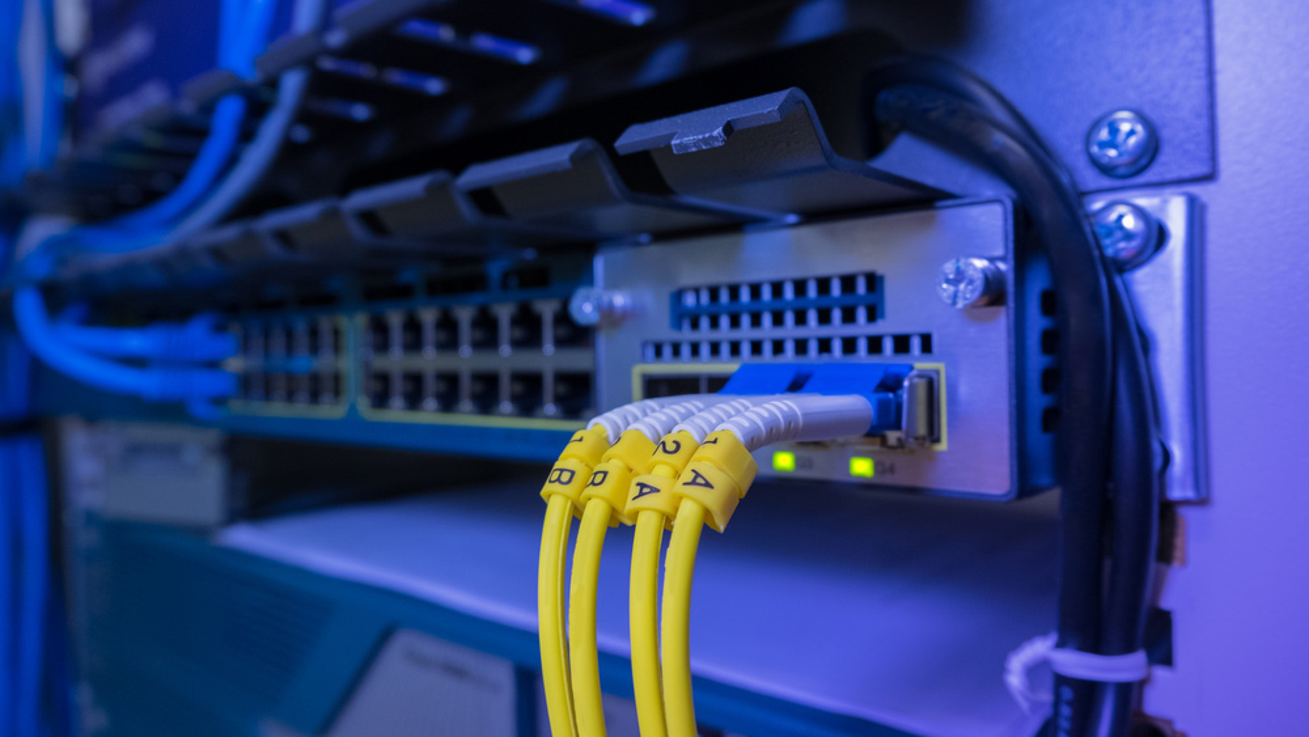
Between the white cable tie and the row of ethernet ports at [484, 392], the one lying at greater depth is the row of ethernet ports.
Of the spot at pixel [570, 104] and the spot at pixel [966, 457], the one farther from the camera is the spot at pixel [570, 104].
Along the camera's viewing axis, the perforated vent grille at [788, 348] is 6.8 inches out.
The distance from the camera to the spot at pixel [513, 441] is 8.7 inches.
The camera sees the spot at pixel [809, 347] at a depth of 6.7 inches.
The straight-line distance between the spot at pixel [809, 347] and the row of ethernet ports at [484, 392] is 3.8 inches.
